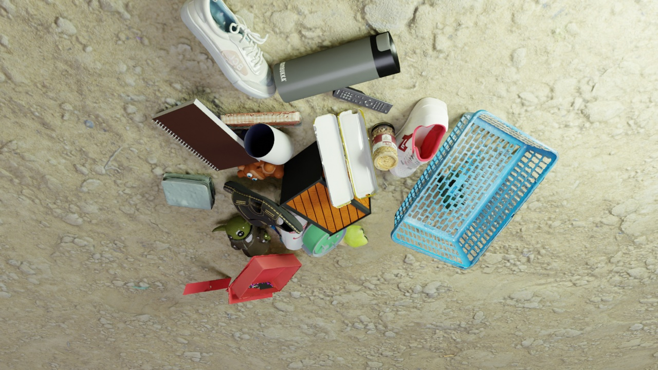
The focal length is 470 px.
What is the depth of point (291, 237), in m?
1.27
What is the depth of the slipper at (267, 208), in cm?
119.8
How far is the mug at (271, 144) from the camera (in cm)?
108.7
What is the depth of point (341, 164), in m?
1.04
